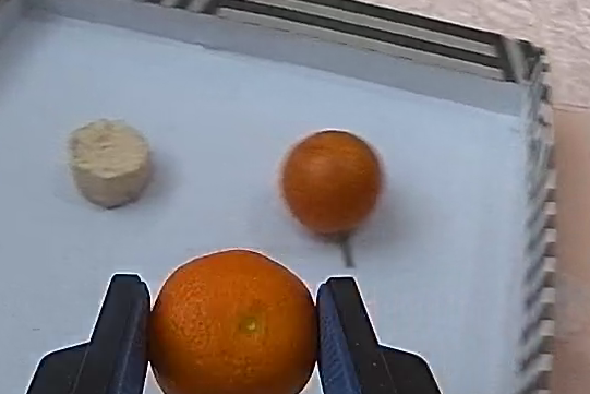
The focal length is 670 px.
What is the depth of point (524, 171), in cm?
22.5
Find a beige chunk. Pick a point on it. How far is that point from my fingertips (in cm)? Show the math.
Where the fingertips would meet: at (226, 314), depth ≈ 13.1 cm
Beige chunk: at (107, 152), depth ≈ 22.0 cm
Ahead = object depth − fingertip depth = 22.0 − 13.1 = 8.9 cm
Right of the fingertips ≈ -4.0 cm
Down from the fingertips ≈ -3.0 cm
Distance = √(ahead² + right² + down²) = √(8.9² + (-4.0)² + (-3.0)²) = 10.2 cm
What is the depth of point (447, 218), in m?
0.221
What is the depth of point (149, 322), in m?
0.115
